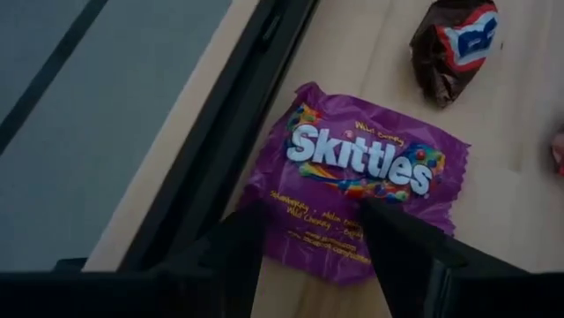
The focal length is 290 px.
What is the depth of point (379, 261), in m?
0.09
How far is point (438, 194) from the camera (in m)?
0.11
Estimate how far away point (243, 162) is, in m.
0.11
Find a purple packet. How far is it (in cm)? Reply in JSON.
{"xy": [347, 151], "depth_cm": 10.6}
